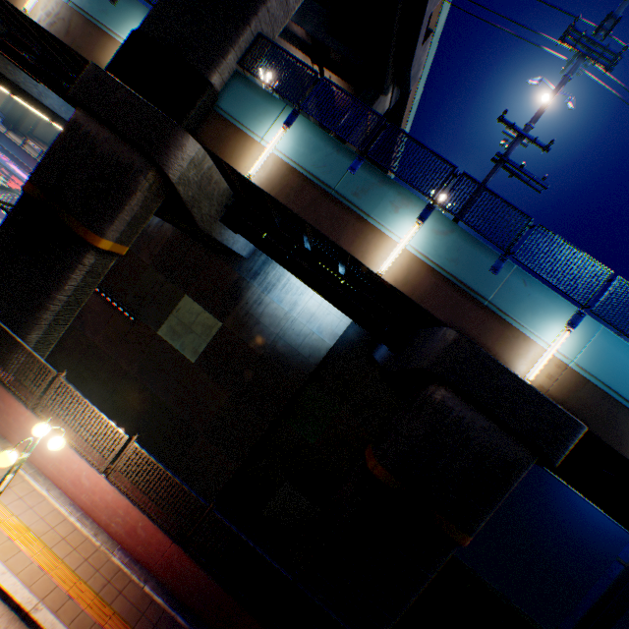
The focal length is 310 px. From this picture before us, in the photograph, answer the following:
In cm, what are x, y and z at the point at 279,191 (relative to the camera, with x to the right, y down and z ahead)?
(-109, -384, 980)

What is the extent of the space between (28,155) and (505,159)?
4584cm

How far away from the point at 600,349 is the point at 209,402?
18108 millimetres

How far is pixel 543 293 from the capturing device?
891 centimetres

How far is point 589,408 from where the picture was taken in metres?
8.76

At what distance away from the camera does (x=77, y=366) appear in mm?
19953

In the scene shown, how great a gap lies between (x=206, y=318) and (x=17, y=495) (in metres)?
12.6

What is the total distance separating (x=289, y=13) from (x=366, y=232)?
307 inches

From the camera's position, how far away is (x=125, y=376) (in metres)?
19.6

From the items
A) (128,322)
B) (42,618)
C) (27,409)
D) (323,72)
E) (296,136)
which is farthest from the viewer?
(323,72)

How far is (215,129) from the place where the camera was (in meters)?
10.1

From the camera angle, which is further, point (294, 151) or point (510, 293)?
point (294, 151)

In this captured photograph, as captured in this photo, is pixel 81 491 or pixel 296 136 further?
pixel 296 136

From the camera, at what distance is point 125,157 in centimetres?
954

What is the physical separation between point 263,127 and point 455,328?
851 centimetres

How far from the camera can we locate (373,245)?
9461 mm

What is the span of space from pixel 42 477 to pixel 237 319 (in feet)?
39.2

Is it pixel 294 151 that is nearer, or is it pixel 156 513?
pixel 156 513

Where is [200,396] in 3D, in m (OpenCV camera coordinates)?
(-6.95, 4.98, 19.08)

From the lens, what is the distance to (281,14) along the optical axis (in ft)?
33.0

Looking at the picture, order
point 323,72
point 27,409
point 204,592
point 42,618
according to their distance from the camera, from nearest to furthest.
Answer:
point 42,618 → point 204,592 → point 27,409 → point 323,72

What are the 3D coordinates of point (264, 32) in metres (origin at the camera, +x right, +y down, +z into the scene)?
(-1.57, -8.93, 9.98)

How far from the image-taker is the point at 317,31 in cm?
2414
